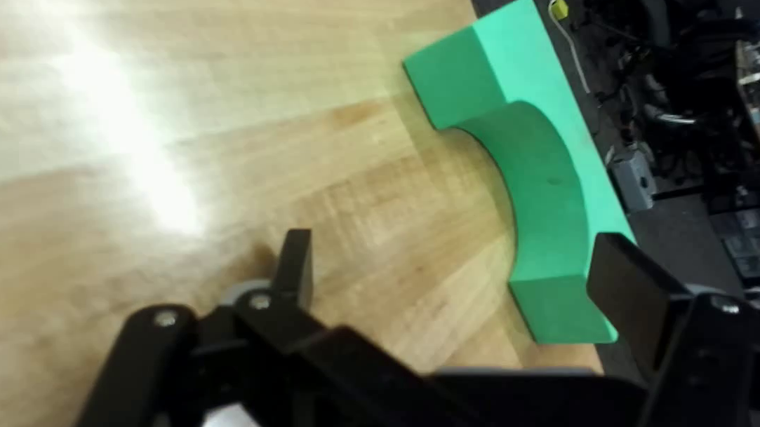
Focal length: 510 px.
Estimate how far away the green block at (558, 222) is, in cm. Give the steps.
Actual size ≈ 15.4 cm
Edge pixels: (465, 28), (615, 339)
Size in pixels = √((615 - 465)² + (339 - 28)²) = 345 px
Depth = focal length · actual size / size in pixels = 510 · 15.4 / 345 = 22.8 cm
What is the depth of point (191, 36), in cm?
15.6
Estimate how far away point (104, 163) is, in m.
0.13
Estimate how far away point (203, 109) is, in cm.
15.3
